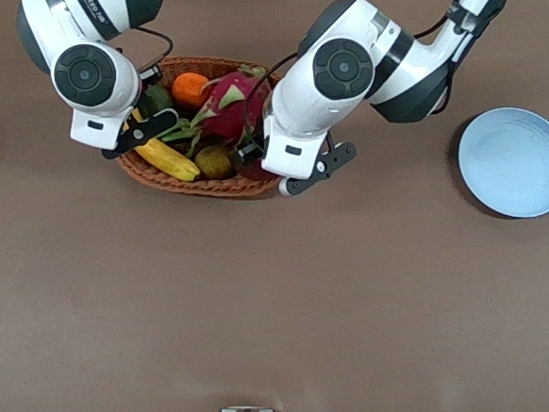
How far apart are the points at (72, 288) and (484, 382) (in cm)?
68.2
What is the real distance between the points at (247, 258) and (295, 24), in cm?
45.9
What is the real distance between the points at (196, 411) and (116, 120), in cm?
48.3
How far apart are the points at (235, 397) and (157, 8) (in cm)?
61.7
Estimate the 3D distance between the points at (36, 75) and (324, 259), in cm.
63.2
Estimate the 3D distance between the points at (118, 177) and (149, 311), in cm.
23.9
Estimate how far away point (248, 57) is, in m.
1.19
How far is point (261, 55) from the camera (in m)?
1.19
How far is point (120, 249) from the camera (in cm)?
106.5
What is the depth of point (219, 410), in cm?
96.9
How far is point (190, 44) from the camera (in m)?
1.20
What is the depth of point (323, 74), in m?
0.67
